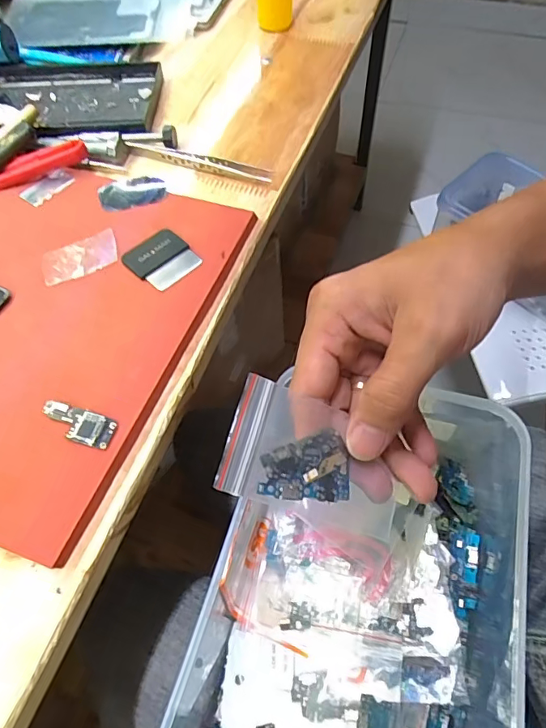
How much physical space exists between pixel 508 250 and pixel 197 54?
0.383m

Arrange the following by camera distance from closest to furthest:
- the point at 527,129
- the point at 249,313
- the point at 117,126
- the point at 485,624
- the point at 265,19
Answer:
the point at 485,624, the point at 117,126, the point at 265,19, the point at 249,313, the point at 527,129

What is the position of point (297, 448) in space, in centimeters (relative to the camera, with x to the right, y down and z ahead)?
(1.1, 3.7, 20.4)

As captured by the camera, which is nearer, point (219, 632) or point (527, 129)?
point (219, 632)

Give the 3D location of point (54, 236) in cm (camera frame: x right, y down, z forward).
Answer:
(-14.8, -8.6, 32.1)

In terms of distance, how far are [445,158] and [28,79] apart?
4.438 ft

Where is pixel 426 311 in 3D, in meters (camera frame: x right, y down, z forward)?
(0.062, -0.021, 0.193)

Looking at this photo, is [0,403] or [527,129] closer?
[0,403]

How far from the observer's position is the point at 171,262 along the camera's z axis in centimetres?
30.5

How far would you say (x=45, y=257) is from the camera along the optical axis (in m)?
0.312

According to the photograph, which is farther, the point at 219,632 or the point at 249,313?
the point at 249,313

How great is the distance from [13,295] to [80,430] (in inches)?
4.44

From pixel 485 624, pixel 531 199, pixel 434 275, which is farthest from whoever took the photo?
pixel 485 624

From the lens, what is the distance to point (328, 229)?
3.698ft

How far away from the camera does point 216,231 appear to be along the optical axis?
1.045 ft

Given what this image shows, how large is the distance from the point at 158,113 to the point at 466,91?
60.41 inches

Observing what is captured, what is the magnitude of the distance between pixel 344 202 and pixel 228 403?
2.007 ft

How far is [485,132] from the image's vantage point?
4.760 feet

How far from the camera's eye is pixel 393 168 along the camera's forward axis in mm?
1474

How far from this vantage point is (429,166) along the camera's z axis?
4.924 ft

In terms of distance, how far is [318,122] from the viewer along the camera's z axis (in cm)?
39.2

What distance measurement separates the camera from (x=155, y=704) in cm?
29.7

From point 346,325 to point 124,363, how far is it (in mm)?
133
